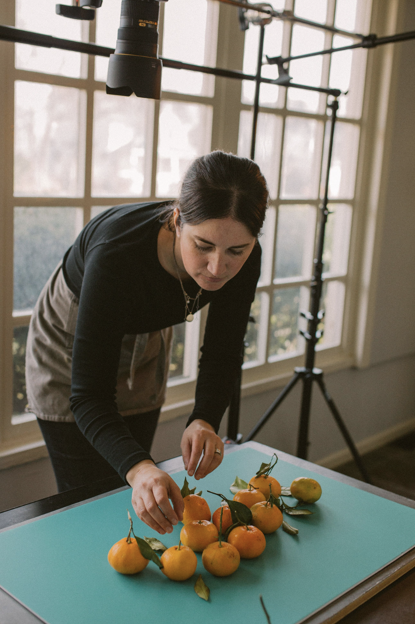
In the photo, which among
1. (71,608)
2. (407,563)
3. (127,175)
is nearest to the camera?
(71,608)

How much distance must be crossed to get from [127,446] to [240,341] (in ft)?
1.69

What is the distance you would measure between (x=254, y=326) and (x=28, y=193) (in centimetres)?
141

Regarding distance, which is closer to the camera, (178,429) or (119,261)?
(119,261)

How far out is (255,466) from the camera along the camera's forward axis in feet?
5.20

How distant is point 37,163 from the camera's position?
2.07m

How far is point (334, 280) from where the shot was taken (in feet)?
11.5

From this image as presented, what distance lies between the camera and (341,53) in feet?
10.5

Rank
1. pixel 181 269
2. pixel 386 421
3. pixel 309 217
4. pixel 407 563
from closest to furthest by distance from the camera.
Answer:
pixel 407 563 < pixel 181 269 < pixel 309 217 < pixel 386 421

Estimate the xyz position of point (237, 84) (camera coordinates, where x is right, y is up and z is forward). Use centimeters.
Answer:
(12, 93, 261)

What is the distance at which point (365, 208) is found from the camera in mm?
3516

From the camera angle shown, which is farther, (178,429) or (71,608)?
(178,429)

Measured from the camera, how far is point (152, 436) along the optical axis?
185cm

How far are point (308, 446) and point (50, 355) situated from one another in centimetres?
147

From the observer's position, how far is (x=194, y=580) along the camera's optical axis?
43.7 inches

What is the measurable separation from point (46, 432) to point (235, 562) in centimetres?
78

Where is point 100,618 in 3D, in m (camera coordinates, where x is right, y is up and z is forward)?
(-0.17, -0.47, 0.99)

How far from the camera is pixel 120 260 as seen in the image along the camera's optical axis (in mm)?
1379

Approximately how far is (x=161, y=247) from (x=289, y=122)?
179 cm

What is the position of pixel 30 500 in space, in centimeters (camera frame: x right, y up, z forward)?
(-61, -65, 219)

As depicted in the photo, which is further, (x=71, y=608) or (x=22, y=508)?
(x=22, y=508)

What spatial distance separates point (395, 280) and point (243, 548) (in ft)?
9.31

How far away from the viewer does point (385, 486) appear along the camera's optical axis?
344 centimetres
